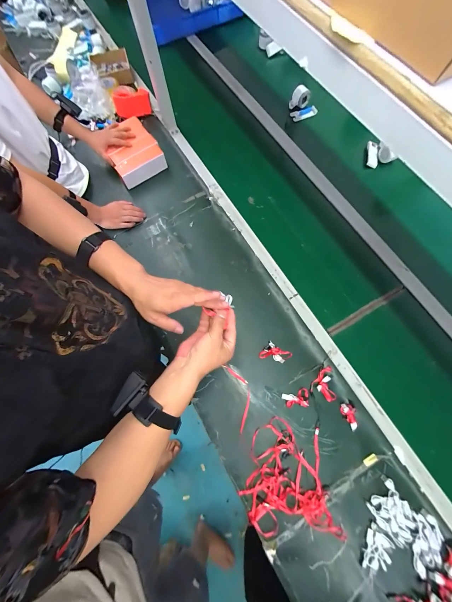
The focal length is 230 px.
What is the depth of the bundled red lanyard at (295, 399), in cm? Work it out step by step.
Endpoints: (281, 397), (309, 397)
Real span ≈ 7.7 cm
Span in the image = 309 - 281 = 28 px
Depth = focal length × real span / span in the image = 230 × 7.7 / 28 = 63.2 cm
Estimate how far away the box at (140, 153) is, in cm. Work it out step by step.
Endpoints: (120, 122), (152, 177)
Real span ≈ 24.1 cm
Span in the image = √((152 - 120)² + (177 - 122)²) = 64 px
Depth = focal length × real span / span in the image = 230 × 24.1 / 64 = 86.6 cm
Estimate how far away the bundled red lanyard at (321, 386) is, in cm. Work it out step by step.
Endpoints: (327, 366), (327, 401)
Real span ≈ 10.1 cm
Span in the image = 401 - 366 = 35 px
Depth = focal length × real span / span in the image = 230 × 10.1 / 35 = 66.4 cm
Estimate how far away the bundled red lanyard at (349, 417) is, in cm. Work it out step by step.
Endpoints: (341, 402), (356, 429)
Real span ≈ 8.2 cm
Span in the image = √((356 - 341)² + (429 - 402)²) = 31 px
Depth = focal length × real span / span in the image = 230 × 8.2 / 31 = 60.8 cm
